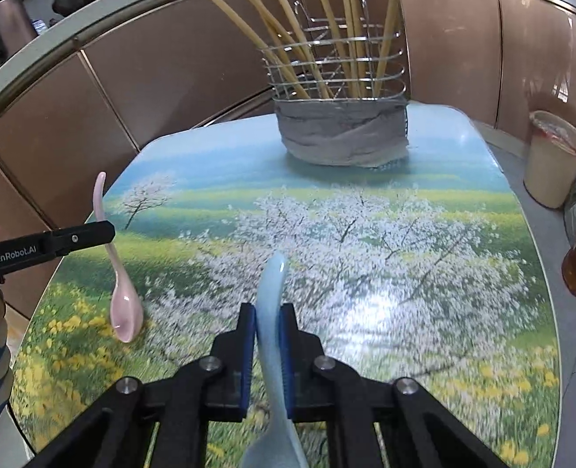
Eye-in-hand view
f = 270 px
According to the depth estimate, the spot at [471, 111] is 0.891 meters from the camera.
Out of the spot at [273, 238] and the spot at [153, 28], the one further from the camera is the spot at [153, 28].
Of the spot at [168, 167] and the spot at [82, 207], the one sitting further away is the spot at [82, 207].
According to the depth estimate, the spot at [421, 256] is 0.194 meters from the camera.
